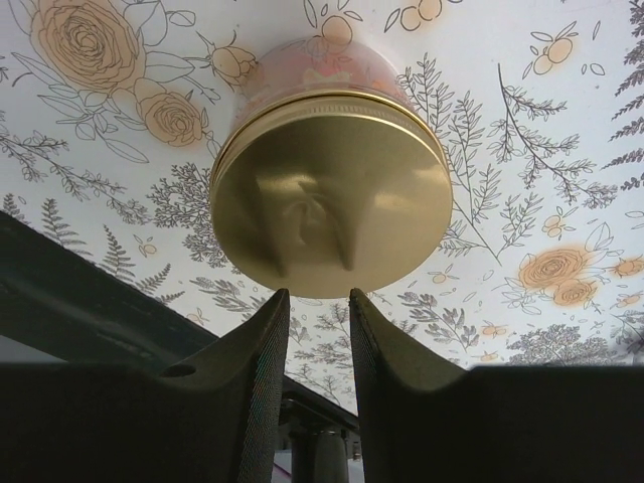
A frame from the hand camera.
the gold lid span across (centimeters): 7
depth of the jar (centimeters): 13
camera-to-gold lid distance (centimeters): 12
